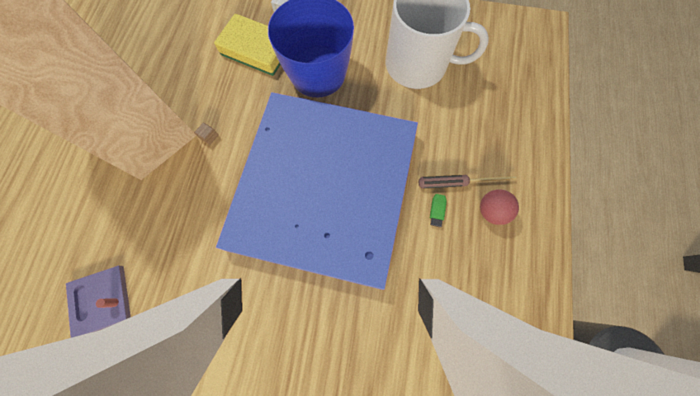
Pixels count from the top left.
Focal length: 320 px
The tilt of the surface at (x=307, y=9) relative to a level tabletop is 84°.
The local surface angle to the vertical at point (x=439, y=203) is 90°.
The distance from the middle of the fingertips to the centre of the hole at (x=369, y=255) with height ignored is 4.9 cm.
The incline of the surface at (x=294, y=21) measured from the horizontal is 82°.
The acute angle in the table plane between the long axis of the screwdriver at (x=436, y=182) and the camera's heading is 89°.
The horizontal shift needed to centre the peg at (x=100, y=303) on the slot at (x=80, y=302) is 3.9 cm.
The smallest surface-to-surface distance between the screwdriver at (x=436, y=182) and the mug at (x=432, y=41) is 13.6 cm.
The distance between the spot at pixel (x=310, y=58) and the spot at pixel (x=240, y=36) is 10.3 cm.
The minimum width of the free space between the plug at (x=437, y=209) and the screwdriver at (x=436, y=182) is 0.7 cm.
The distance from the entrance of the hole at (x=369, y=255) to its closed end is 0.5 cm.
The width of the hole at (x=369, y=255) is 1.0 cm.
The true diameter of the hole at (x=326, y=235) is 0.7 cm.
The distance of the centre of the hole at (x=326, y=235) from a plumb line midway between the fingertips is 6.7 cm.
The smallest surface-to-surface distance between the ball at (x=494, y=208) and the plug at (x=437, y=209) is 3.9 cm.
